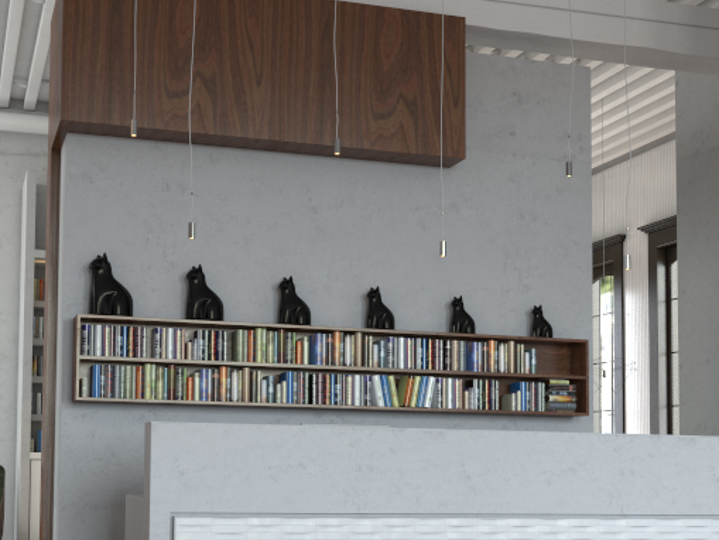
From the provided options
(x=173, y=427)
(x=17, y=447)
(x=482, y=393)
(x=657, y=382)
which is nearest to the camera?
(x=173, y=427)

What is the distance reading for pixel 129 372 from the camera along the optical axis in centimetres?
730

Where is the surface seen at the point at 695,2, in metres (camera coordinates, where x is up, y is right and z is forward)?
(2.05, 2.61, 9.81)

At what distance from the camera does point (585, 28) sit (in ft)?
28.6

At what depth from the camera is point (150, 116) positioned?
7.46m

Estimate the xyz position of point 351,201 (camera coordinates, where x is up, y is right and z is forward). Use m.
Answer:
(0.44, -0.05, 8.07)

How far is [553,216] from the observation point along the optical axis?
8516 mm

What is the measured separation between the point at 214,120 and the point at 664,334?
760cm

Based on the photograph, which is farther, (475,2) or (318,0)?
(475,2)

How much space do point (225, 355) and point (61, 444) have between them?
1.12 meters

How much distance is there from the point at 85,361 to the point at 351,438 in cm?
206

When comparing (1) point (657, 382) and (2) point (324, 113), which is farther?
(1) point (657, 382)

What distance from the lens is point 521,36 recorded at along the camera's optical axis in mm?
8630

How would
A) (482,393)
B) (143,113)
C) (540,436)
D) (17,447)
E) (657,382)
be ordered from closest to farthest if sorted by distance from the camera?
(540,436)
(143,113)
(482,393)
(17,447)
(657,382)

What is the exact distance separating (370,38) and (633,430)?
7.50 metres

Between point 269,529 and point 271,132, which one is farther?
point 271,132

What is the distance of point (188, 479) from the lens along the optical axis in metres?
5.74

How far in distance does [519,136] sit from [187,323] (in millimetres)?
2691

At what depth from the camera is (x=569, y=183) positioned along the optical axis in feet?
28.2

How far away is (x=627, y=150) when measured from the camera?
1425 cm

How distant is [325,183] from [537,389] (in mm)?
1914

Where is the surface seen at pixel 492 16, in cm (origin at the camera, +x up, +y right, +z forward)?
(169, 90, 851)

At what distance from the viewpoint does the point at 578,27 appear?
8.71 meters
